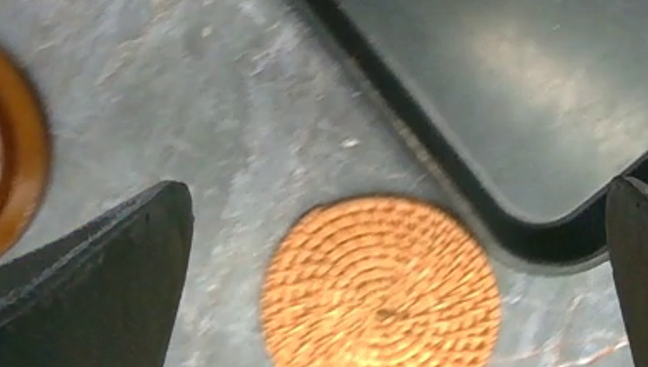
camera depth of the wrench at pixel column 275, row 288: Can't see any wrench.
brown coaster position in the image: column 12, row 130
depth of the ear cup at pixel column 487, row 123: Not found.
